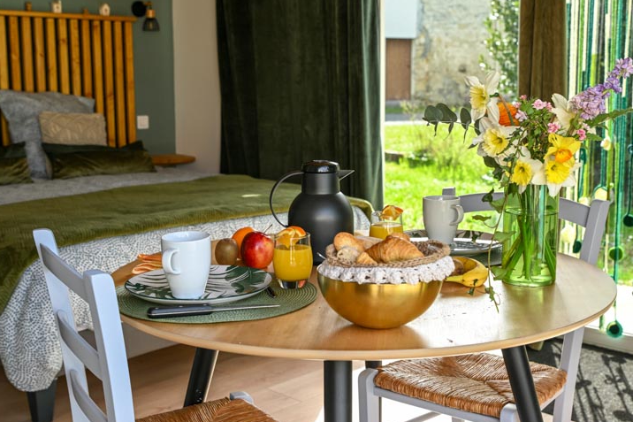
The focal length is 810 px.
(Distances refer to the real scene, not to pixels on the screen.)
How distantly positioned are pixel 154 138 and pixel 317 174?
3.80 m

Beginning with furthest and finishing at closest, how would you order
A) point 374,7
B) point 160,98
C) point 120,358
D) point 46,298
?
point 160,98 > point 374,7 > point 46,298 > point 120,358

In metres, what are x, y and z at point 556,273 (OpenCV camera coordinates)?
(0.53, 0.14, 1.78)

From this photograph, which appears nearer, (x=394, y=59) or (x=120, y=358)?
(x=120, y=358)

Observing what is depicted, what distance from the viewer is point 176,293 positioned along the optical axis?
1528mm

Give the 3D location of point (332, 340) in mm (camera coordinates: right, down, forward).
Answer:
(27, 213, 1340)

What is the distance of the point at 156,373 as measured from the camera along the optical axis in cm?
328

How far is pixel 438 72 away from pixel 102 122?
3007mm

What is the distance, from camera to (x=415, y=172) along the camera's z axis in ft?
20.3

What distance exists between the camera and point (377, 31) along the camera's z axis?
14.5 ft

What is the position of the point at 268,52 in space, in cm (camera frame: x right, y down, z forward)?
(-30, -98, 497)

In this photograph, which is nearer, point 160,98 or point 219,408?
point 219,408

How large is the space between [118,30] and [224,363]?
2.62 m

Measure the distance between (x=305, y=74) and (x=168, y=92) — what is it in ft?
3.90

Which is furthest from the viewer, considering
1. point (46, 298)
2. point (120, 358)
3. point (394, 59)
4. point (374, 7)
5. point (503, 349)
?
point (394, 59)

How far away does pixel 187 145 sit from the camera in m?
5.58

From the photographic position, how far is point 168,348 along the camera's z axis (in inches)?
142

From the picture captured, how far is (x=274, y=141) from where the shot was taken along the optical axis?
4997 mm

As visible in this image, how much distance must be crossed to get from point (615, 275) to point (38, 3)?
357 cm

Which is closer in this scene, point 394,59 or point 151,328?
point 151,328

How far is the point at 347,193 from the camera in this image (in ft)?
15.1

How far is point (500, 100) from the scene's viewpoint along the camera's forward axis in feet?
5.31

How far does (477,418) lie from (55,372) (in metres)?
1.58
